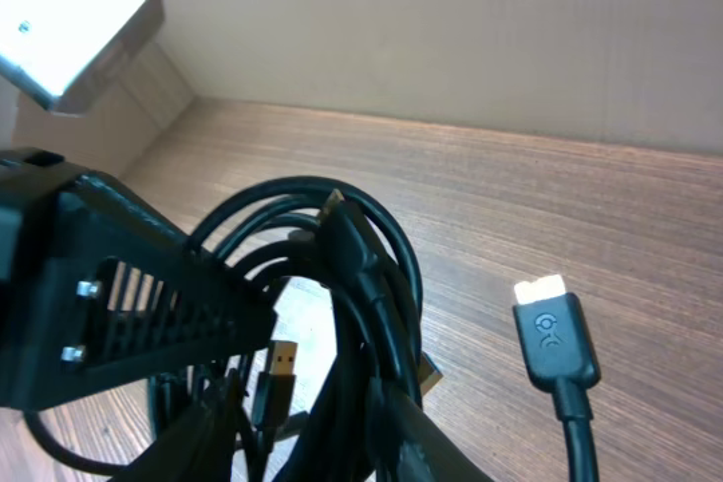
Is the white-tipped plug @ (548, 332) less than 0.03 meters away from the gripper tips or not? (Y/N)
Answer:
N
